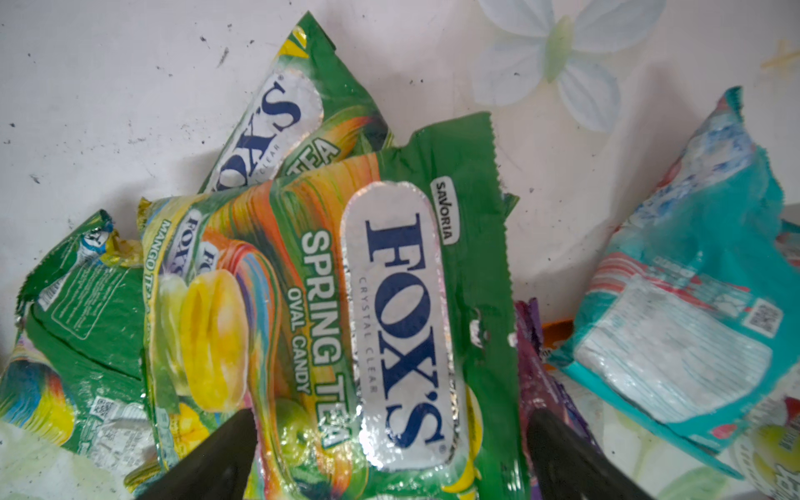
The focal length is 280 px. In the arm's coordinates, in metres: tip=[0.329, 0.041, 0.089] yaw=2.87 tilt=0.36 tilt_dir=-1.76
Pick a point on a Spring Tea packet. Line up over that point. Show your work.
Spring Tea packet: at (312, 120)
Spot straight below the gripper: (394, 414)
Error right in the picture ≈ -0.039 m
Error up in the picture ≈ 0.105 m
Picture right, in the arm's axes = (cos(yaw), sin(yaw)) = (cos(2.87), sin(2.87)) = (-0.963, 0.268)
Picture up, in the arm's axes = (-sin(yaw), cos(yaw)) = (-0.268, -0.963)
Move = error right × picture right + error up × picture up = -0.039 × (-0.963, 0.268) + 0.105 × (-0.268, -0.963) = (0.009, -0.112) m
New position = tip + move = (0.329, 0.041) + (0.009, -0.112) = (0.338, -0.071) m
Length of the move = √(0.009² + (-0.112)²) = 0.112 m
Lined up already (within 0.02 m)? 0.112 ≥ 0.02, so no
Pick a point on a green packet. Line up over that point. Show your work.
Green packet: at (329, 308)
Spot straight below the gripper: (394, 414)
Error right in the picture ≈ -0.024 m
Error up in the picture ≈ 0.034 m
Picture right, in the arm's axes = (cos(yaw), sin(yaw)) = (cos(2.87), sin(2.87)) = (-0.963, 0.268)
Picture up, in the arm's axes = (-sin(yaw), cos(yaw)) = (-0.268, -0.963)
Move = error right × picture right + error up × picture up = -0.024 × (-0.963, 0.268) + 0.034 × (-0.268, -0.963) = (0.014, -0.039) m
New position = tip + move = (0.329, 0.041) + (0.014, -0.039) = (0.343, 0.002) m
Length of the move = √(0.014² + (-0.039)²) = 0.041 m
Lined up already (within 0.02 m)? 0.041 ≥ 0.02, so no
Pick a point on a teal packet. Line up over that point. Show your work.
Teal packet: at (681, 346)
Spot straight below the gripper: (394, 414)
Error right in the picture ≈ 0.132 m
Error up in the picture ≈ 0.012 m
Picture right, in the arm's axes = (cos(yaw), sin(yaw)) = (cos(2.87), sin(2.87)) = (-0.963, 0.268)
Picture up, in the arm's axes = (-sin(yaw), cos(yaw)) = (-0.268, -0.963)
Move = error right × picture right + error up × picture up = 0.132 × (-0.963, 0.268) + 0.012 × (-0.268, -0.963) = (-0.130, 0.024) m
New position = tip + move = (0.329, 0.041) + (-0.130, 0.024) = (0.199, 0.065) m
Length of the move = √((-0.130)² + 0.024²) = 0.132 m
Lined up already (within 0.02 m)? 0.132 ≥ 0.02, so no
